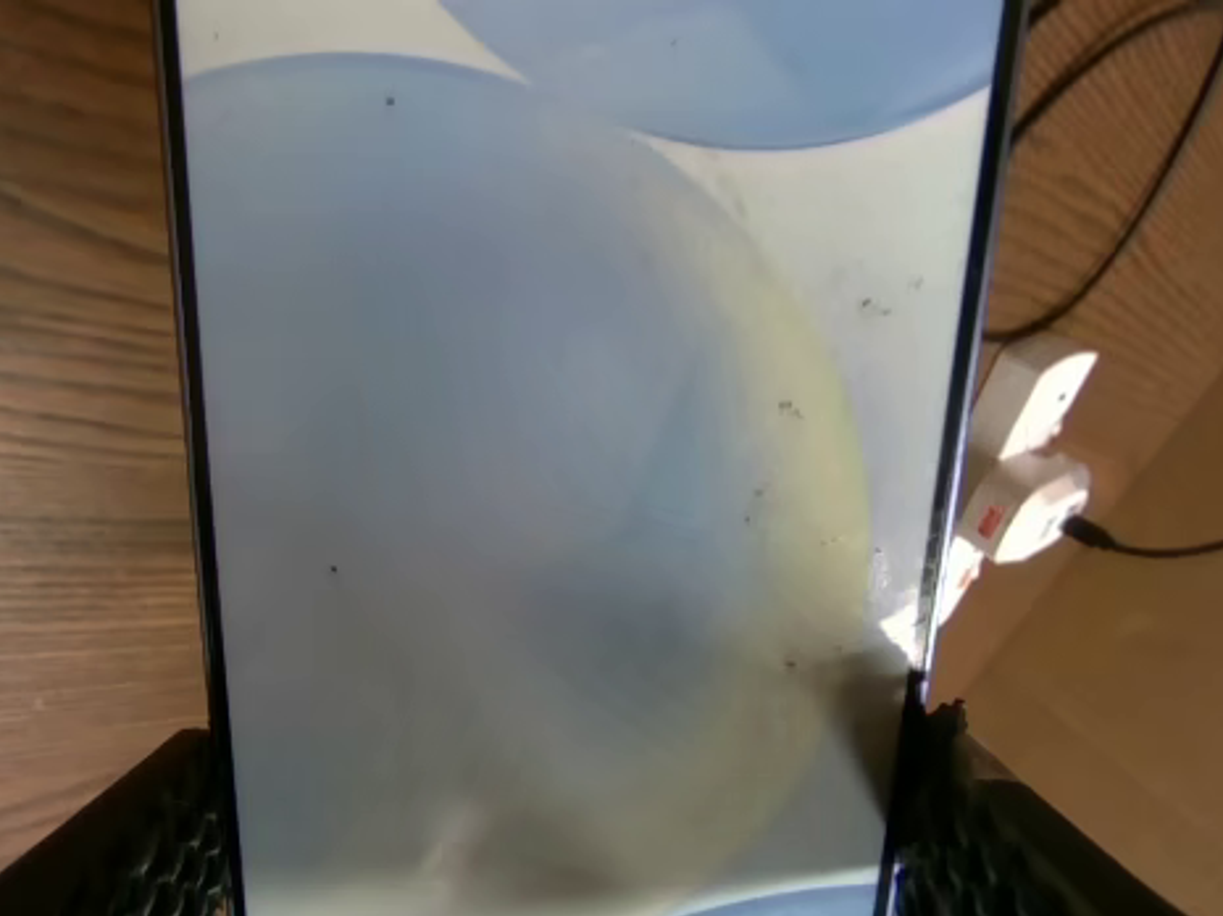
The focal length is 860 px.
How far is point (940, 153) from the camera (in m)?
0.074
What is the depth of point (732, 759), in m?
0.088
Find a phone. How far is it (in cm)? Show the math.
Location: (582, 235)
Endpoints: (193, 473), (956, 473)
Apparent span = 956 - 193 = 763 px
Real span ~ 7.1 cm
Depth = focal length * real span / apparent span = 860 * 7.1 / 763 = 8.0 cm
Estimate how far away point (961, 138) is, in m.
0.073
